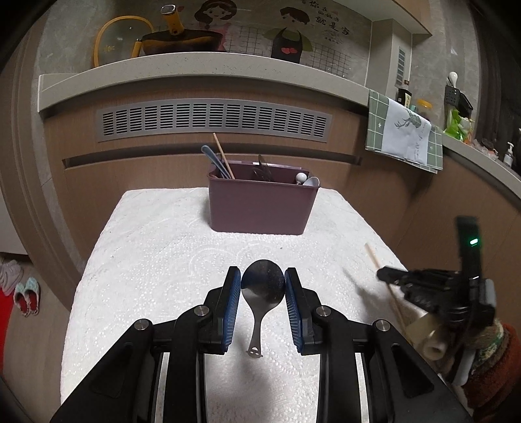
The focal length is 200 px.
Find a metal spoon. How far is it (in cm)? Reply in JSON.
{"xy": [263, 285], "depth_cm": 11.6}
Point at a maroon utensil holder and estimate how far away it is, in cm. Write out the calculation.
Position in the image: (243, 204)
Edge pixels: (209, 195), (314, 200)
Apparent span = sqrt((314 - 209)**2 + (200 - 195)**2) = 105 px
Physical span ~ 17.9 cm
Depth = focal length * physical span / apparent span = 200 * 17.9 / 105 = 34.1 cm
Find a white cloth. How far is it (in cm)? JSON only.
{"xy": [406, 140], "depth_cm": 51.6}
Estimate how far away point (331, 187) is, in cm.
59.1
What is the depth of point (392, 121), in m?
0.465
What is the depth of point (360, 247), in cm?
37.0
